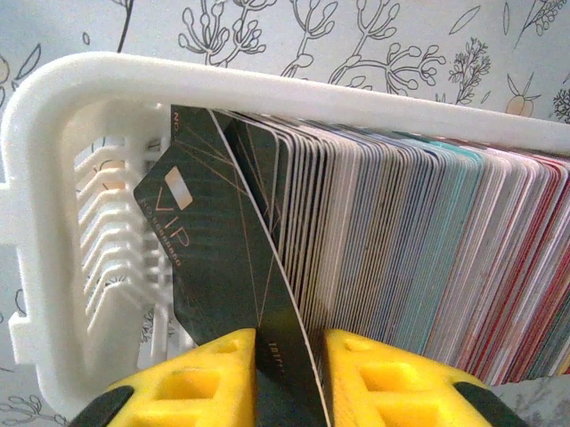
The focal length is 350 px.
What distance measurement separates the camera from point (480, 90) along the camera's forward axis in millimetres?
139

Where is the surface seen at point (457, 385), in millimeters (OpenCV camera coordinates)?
(30, 31, 62)

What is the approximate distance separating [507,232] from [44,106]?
4.49 inches

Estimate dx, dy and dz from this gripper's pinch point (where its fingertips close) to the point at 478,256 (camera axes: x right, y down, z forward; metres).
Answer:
(0.052, -0.024, 0.002)

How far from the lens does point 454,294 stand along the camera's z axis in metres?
0.099

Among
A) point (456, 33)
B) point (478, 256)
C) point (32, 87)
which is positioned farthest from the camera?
point (456, 33)

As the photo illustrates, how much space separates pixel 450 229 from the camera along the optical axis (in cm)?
8.8

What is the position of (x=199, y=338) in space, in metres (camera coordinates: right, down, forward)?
(-0.029, 0.042, 0.116)

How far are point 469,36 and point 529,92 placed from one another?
41 mm

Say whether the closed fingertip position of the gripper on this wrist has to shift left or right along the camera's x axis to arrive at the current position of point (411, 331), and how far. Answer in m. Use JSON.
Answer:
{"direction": "right", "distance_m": 0.035}

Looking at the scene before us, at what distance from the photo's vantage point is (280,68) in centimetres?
11.4

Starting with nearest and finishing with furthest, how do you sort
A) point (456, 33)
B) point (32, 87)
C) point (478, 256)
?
point (32, 87)
point (478, 256)
point (456, 33)

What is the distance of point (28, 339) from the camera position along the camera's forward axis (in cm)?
8.5

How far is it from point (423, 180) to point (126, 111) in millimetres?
85

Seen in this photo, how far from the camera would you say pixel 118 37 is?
9.9cm

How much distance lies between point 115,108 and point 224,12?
4.3cm

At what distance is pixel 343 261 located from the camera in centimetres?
8.2

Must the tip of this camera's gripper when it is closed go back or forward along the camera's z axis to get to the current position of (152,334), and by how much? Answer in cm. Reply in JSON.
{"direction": "forward", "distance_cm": 4.5}

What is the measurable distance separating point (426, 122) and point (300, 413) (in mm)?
80

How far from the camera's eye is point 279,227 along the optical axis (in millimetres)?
74

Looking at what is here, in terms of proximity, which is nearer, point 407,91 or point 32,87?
point 32,87

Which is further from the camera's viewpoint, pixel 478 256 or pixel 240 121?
pixel 478 256

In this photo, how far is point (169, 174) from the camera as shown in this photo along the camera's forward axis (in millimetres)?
98

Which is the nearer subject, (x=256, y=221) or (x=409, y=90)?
(x=256, y=221)

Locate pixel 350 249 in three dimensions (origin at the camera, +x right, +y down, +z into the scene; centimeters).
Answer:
(1.5, 0.8, 8.1)

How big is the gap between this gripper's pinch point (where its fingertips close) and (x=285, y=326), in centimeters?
1.7
